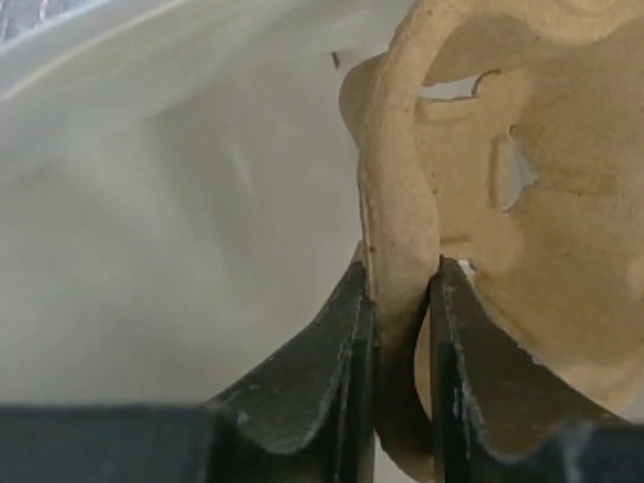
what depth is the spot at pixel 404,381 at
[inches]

5.0 inches

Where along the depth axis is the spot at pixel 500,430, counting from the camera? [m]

0.071 meters

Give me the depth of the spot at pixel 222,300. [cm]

36.7 centimeters

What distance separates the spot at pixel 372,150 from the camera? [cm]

11.5 centimeters

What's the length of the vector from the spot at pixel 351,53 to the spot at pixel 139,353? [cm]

17.9 centimeters

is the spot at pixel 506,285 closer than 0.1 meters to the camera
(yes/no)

no

